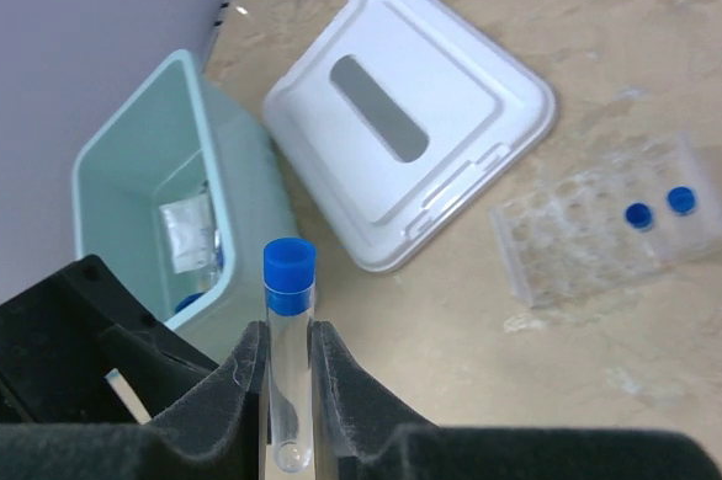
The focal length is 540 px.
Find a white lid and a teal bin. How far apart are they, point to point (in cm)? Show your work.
White lid: pixel (393, 166), depth ≈ 49.4 cm
Teal bin: pixel (180, 139), depth ≈ 62.6 cm
Offset in the image plane ≈ 23.3 cm
Depth offset = 62.6 - 49.4 = 13.2 cm
Straight-line distance = √(offset in the image plane² + depth offset²) = √(23.3² + 13.2²) = 26.8 cm
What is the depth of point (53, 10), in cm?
67.2
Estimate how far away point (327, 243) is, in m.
0.542
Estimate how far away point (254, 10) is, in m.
0.725
